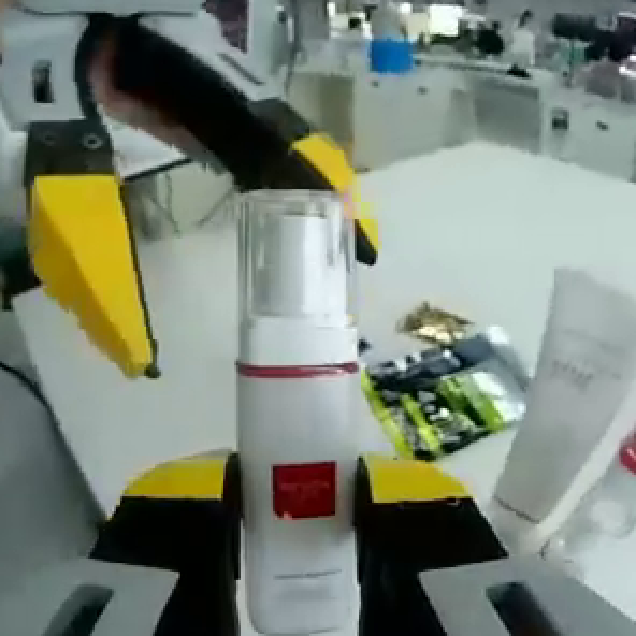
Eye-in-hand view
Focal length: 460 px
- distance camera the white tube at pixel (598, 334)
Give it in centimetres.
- 17.0 cm
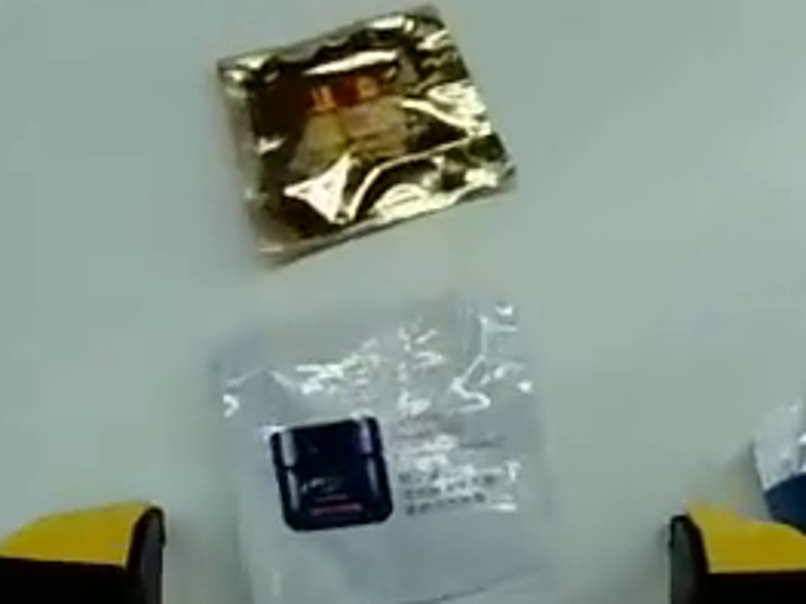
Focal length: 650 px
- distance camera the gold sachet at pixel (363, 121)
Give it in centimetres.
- 16.0 cm
